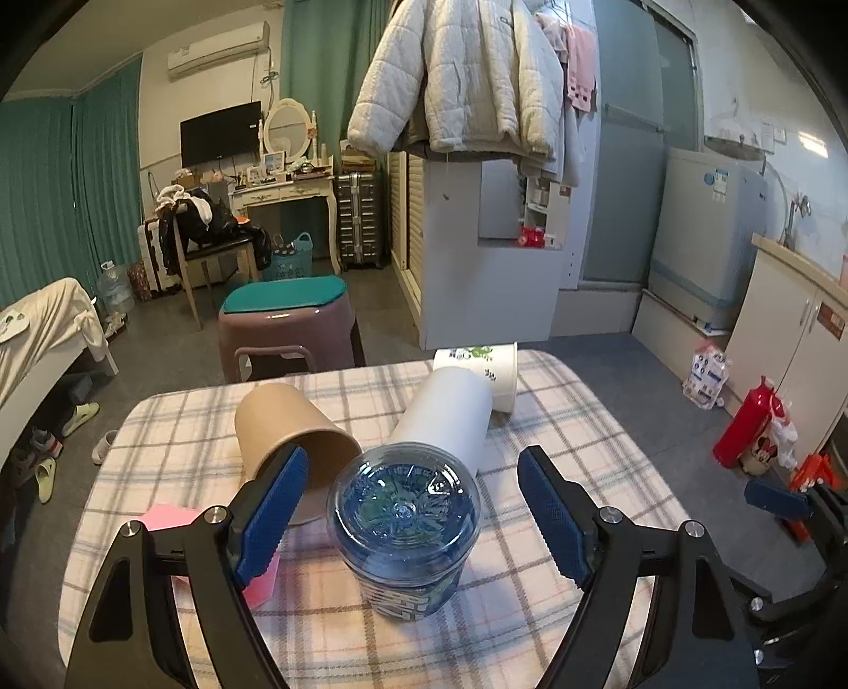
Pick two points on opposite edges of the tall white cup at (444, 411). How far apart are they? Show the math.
Actual span: about 6.6 cm
Edges: (411, 399), (487, 428)
Span in the image = sqrt((487 - 411)^2 + (428 - 399)^2) = 81 px
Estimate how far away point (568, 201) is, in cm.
111.8
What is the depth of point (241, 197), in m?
1.817
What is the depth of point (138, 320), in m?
1.757
